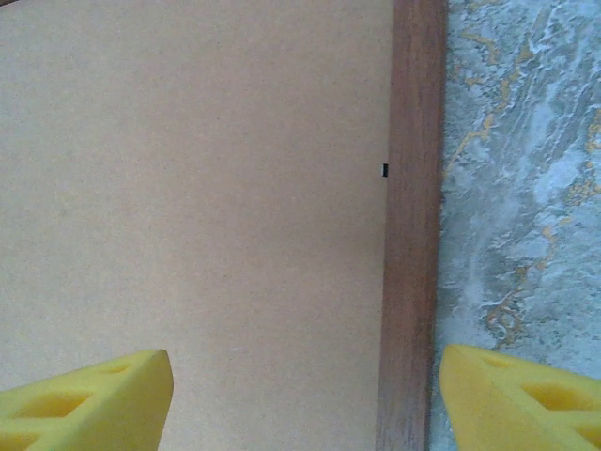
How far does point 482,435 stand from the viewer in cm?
7.4

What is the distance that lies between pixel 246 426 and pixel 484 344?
0.097 m

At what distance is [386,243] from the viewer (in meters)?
0.124

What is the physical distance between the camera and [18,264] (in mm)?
214

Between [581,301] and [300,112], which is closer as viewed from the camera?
[581,301]

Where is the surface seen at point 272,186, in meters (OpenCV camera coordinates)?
(-0.011, -0.015, 0.142)

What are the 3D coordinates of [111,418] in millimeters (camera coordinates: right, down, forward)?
(-35, 36, 67)

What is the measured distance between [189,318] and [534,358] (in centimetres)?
12.8

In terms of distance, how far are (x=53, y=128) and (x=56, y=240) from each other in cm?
6.1

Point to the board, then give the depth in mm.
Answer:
(188, 189), 156 mm

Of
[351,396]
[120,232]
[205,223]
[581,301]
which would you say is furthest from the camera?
[120,232]

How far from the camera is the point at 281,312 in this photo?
140 mm

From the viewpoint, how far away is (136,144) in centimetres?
16.8

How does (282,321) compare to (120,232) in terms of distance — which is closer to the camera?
(282,321)

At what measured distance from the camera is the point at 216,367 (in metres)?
0.152

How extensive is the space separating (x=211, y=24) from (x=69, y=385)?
14.6 centimetres

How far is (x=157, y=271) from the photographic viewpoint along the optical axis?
16.4 centimetres

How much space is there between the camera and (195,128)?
0.509 ft
